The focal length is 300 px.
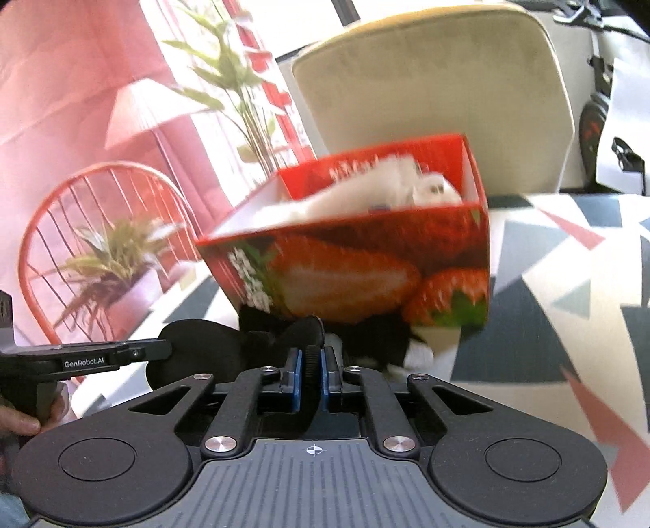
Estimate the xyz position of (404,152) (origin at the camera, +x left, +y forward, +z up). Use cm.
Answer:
(-13.5, 39.1, 18.8)

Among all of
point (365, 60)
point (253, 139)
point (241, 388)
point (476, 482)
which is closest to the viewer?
point (476, 482)

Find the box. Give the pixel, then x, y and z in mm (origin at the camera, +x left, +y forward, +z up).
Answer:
(358, 268), at (-43, 271, 14)

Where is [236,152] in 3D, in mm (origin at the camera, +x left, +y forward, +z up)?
(194, 725, 346)

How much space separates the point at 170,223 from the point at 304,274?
1.447 feet

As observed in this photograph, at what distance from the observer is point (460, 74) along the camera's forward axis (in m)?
0.30

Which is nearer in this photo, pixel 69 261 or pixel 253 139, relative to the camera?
pixel 69 261

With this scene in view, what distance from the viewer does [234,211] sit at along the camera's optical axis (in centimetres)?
40.3

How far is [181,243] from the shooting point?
0.63m

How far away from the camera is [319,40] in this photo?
4.492 feet

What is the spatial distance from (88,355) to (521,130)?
0.60m

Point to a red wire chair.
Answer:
(94, 228)

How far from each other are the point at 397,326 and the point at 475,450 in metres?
0.24

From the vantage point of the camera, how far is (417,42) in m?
0.28

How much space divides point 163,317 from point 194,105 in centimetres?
49.8

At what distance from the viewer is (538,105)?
0.29 metres

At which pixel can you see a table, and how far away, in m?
(569, 284), 0.241 m

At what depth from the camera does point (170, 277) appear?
2.012ft

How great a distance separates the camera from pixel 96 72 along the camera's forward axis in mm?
386

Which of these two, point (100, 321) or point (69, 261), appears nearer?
point (69, 261)
